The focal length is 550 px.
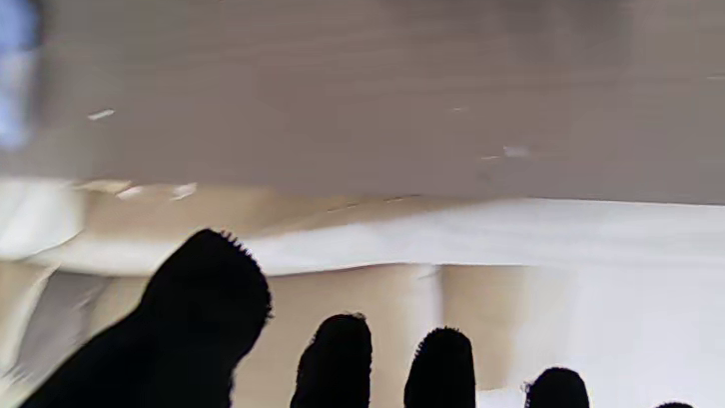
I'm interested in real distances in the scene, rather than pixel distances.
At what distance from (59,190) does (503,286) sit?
848mm

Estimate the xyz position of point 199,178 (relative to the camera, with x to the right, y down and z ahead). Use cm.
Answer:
(-19.7, -2.8, 70.3)

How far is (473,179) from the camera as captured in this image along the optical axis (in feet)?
1.54

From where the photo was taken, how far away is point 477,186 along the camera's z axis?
48.3 centimetres

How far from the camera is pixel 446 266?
0.52 m

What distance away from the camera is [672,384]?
1.186ft

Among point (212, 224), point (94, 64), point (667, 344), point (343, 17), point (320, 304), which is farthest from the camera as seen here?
point (212, 224)

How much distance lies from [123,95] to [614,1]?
0.41 meters

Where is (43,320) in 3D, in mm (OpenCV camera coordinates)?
(-504, 189, 909)

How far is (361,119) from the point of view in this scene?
42.4 cm

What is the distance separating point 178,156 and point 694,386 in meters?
0.55

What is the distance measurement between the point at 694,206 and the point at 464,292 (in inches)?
8.06

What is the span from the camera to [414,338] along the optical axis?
50.3 cm

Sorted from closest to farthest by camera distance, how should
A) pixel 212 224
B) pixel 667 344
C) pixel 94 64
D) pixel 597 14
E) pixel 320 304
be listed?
pixel 597 14 → pixel 667 344 → pixel 94 64 → pixel 320 304 → pixel 212 224

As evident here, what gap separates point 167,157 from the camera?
0.65 metres

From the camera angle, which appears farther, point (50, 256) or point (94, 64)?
point (50, 256)

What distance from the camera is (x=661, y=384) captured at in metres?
0.36

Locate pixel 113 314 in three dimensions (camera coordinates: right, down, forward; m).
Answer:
(-0.362, 0.165, 0.828)

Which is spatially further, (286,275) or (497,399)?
(286,275)

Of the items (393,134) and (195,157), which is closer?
(393,134)

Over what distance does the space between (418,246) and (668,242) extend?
236 mm

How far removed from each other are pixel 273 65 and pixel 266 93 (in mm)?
45

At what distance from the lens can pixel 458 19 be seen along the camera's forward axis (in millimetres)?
283
